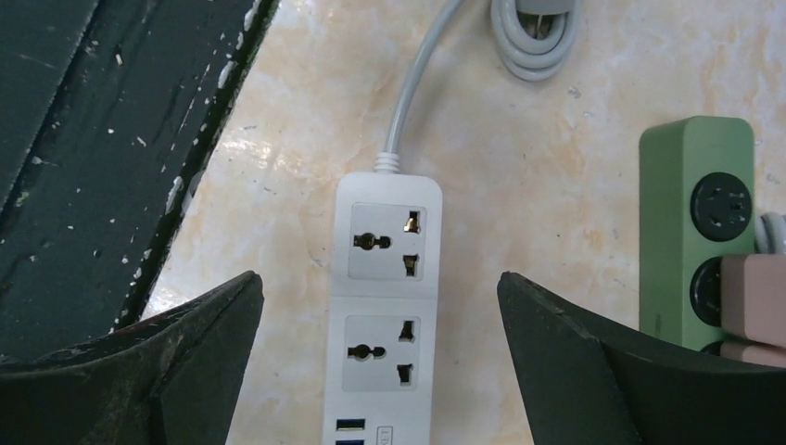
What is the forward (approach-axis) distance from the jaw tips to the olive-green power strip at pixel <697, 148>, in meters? 0.083m.
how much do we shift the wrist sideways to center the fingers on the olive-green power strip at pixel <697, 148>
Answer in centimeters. Right: 16.3cm.
